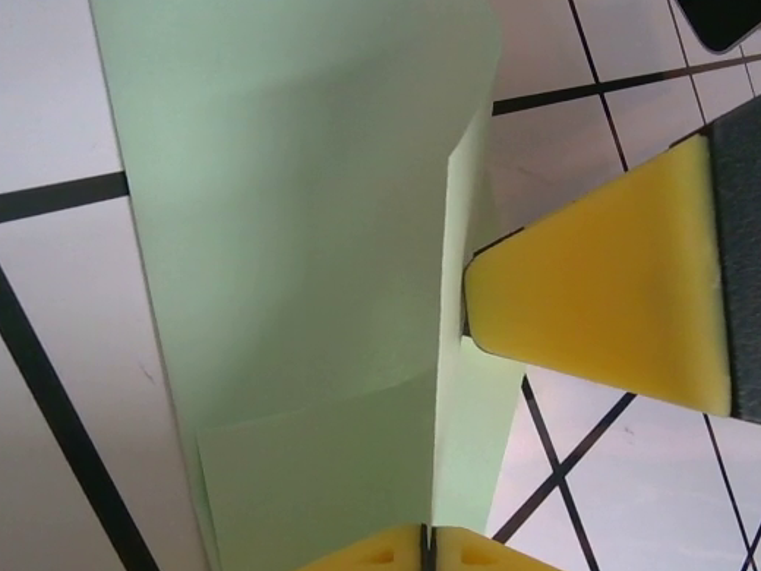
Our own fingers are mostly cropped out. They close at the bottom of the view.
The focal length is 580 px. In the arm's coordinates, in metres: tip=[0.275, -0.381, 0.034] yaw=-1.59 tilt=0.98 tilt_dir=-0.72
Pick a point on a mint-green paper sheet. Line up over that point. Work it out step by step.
Mint-green paper sheet: at (294, 122)
Going straight down, the gripper lands at: (335, 543)
Error right in the image ≈ -0.015 m
Error up in the image ≈ 0.085 m
Image right, in the arm's axes = (cos(yaw), sin(yaw)) = (cos(-1.59), sin(-1.59)) = (-0.019, -1.000)
Image up, in the arm's axes = (-sin(yaw), cos(yaw)) = (1.000, -0.019)
Move = error right * image right + error up * image up = -0.015 * (-0.019, -1.000) + 0.085 * (1.000, -0.019) = (0.085, 0.013) m
New position = tip + move = (0.275, -0.381) + (0.085, 0.013) = (0.360, -0.368) m
Distance to move = sqrt(0.085^2 + 0.013^2) = 0.086 m
Lined up to begin with (within 0.02 m)? 0.086 >= 0.02, so no
